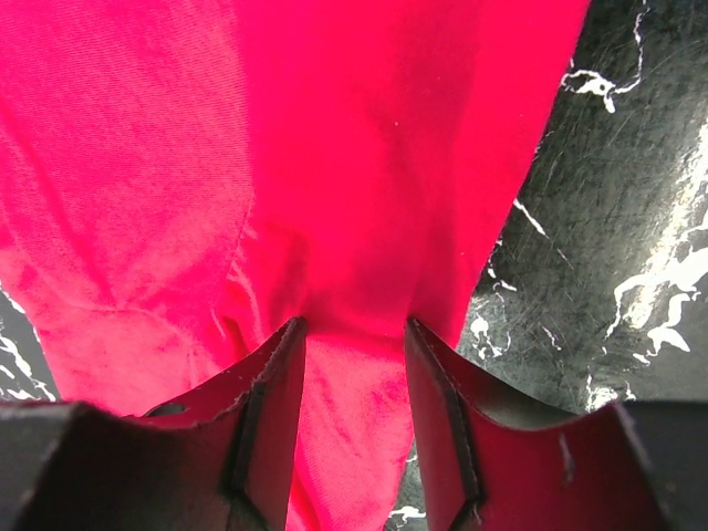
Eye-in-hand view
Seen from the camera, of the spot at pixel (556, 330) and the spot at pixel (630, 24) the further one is the spot at pixel (556, 330).
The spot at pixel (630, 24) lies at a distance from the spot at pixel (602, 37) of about 0.6 cm.
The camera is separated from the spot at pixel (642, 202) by 11.6 cm.
